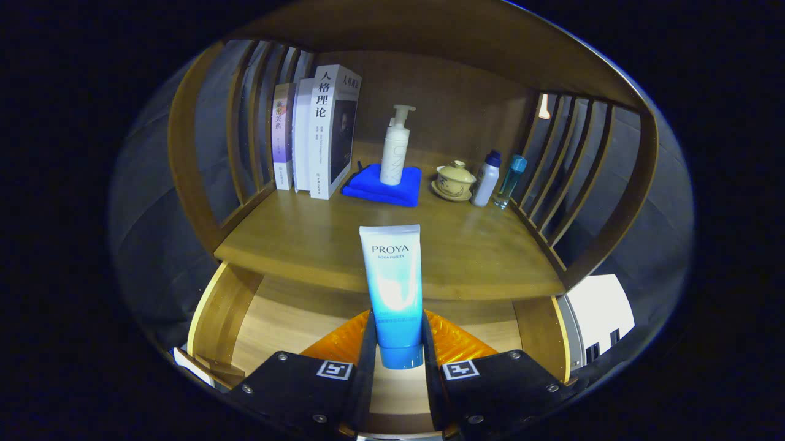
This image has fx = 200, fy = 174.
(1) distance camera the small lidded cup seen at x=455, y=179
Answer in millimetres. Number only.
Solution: 356
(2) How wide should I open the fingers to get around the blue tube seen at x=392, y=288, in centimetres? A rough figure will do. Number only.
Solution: 3
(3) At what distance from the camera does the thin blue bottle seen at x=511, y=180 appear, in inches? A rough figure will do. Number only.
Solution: 15
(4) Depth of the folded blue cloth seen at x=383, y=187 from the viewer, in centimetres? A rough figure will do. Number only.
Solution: 36
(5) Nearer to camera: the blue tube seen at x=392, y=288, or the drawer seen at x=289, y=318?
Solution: blue tube
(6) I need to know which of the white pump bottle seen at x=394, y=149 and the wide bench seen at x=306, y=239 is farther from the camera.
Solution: white pump bottle
